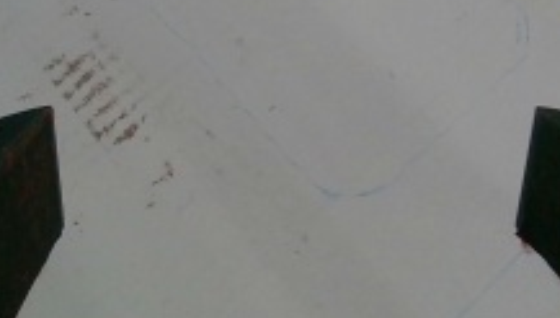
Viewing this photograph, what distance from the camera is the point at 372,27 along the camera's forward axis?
1.082 ft

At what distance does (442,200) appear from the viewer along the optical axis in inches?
11.89

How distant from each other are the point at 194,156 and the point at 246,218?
1.72 inches

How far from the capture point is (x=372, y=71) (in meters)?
0.322

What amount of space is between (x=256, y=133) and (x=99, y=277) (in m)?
0.111

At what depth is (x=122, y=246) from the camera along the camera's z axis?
0.288 m

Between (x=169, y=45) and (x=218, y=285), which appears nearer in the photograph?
(x=218, y=285)

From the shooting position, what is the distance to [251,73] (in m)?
0.318

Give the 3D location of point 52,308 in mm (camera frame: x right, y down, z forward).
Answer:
(-113, 74, 278)

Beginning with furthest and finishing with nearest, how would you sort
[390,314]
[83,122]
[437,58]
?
1. [437,58]
2. [83,122]
3. [390,314]

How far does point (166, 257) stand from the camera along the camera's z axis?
288 mm

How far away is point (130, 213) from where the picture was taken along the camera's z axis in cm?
29.3

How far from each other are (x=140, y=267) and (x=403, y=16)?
0.674ft

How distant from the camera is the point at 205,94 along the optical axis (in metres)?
0.313

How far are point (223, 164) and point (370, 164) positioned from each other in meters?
0.078

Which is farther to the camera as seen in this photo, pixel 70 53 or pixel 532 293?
pixel 70 53

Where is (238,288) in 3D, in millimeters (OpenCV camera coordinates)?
(-21, 63, 285)

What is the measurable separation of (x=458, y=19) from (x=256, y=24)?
0.390 ft

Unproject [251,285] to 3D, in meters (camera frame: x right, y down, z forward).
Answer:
(-0.015, 0.062, 0.286)

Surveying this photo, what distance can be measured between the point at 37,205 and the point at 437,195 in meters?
0.247

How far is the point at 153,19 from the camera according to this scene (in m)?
0.324

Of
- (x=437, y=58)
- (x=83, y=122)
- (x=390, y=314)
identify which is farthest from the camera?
(x=437, y=58)
